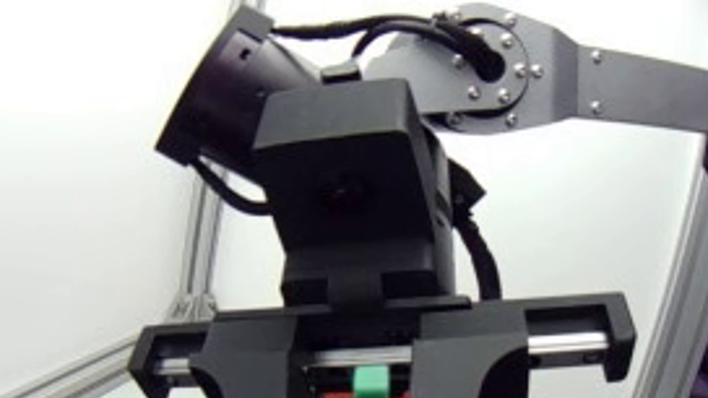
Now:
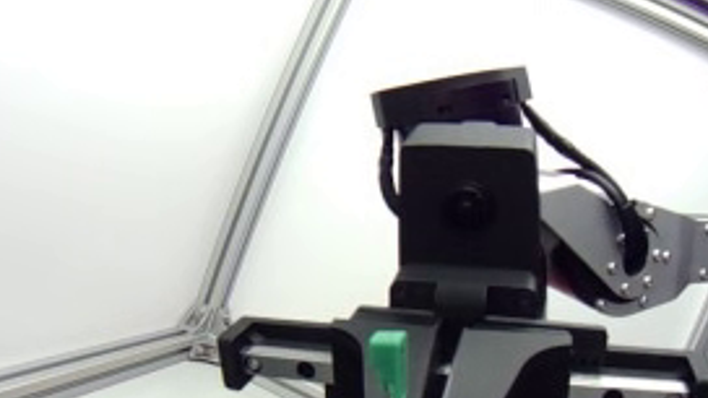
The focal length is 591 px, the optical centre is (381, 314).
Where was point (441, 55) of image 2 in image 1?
[375, 1]
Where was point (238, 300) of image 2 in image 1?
[219, 283]
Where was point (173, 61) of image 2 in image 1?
[103, 62]
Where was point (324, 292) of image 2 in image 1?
hidden
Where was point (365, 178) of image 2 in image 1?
hidden
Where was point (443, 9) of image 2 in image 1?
out of view
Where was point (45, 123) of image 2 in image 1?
out of view
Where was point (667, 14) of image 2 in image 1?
out of view
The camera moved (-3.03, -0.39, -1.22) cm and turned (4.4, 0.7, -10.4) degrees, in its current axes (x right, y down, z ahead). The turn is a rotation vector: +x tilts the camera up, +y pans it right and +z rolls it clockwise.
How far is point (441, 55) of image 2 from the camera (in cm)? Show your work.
Same point in image 1: (375, 1)
Lens distortion: too large to triangulate
Depth by eye ~ 82.0 cm
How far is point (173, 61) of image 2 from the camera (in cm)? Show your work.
Same point in image 1: (103, 62)
Lens distortion: too large to triangulate
Depth by eye ~ 60.8 cm
